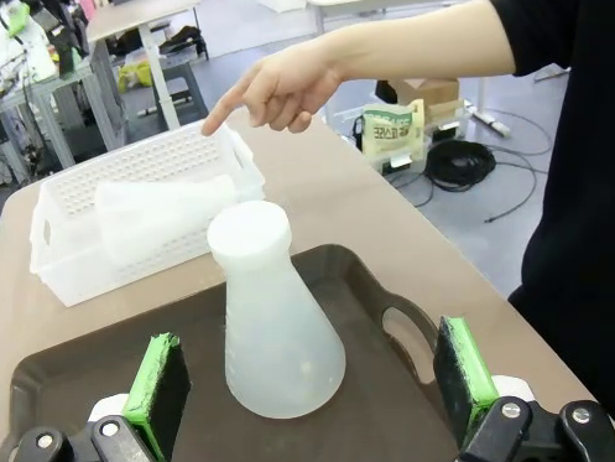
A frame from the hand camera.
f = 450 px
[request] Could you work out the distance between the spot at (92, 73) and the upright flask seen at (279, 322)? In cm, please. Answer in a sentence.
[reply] Measured point to point, the spot at (92, 73) and the upright flask seen at (279, 322) are 212.0 centimetres apart.
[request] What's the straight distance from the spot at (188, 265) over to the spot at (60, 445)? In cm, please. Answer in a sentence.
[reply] Measured point to point, the spot at (188, 265) and the spot at (60, 445) are 44.1 centimetres apart.
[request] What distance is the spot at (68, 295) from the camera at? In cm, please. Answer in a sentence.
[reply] In camera coordinates, the spot at (68, 295) has a depth of 46.9 centimetres.
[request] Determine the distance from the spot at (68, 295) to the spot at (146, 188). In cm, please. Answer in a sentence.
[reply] The straight-line distance between the spot at (68, 295) and the spot at (146, 188) is 15.7 centimetres.
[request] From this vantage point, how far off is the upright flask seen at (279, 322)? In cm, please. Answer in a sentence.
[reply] As far as I can tell, the upright flask seen at (279, 322) is 28.9 centimetres from the camera.
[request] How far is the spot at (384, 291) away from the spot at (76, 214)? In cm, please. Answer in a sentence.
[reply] The straight-line distance between the spot at (384, 291) and the spot at (76, 214) is 47.0 centimetres.
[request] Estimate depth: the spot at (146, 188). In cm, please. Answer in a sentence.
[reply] From the lens, the spot at (146, 188) is about 50.9 centimetres away.
